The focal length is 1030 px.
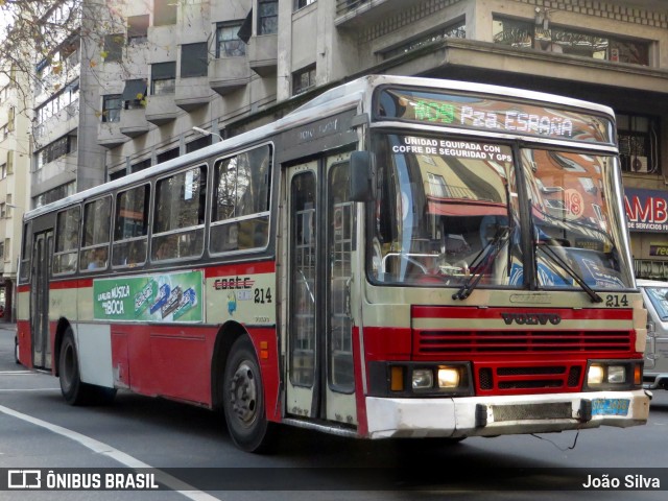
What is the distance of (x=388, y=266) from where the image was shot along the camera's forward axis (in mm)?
7465

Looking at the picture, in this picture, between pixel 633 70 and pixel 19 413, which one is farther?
pixel 633 70

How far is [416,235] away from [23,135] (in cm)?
6751

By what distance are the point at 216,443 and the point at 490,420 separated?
4.00 metres

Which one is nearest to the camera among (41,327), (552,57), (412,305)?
(412,305)

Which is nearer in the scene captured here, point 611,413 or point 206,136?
point 611,413

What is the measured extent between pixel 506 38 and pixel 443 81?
58.5 ft

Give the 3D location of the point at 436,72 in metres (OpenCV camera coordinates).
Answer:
(2.33, -4.03, 23.25)

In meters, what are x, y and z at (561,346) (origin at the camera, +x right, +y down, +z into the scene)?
(1.72, 0.72, 7.79)

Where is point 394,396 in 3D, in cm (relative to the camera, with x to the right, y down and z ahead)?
(42, 103, 723)

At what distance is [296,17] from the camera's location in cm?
3256

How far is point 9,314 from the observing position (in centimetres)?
7475

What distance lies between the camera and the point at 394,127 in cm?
767

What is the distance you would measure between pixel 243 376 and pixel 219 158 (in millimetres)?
2315

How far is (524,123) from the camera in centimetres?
820

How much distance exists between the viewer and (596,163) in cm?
848

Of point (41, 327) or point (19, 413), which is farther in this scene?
point (41, 327)

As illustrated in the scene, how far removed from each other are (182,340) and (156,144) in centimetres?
3559

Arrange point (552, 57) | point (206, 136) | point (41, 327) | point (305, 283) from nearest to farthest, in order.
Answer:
point (305, 283) → point (41, 327) → point (552, 57) → point (206, 136)

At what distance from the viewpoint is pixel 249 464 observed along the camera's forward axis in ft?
29.4

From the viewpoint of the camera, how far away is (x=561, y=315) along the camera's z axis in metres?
7.79

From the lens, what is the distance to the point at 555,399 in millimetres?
7645

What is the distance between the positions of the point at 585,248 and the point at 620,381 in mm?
1076
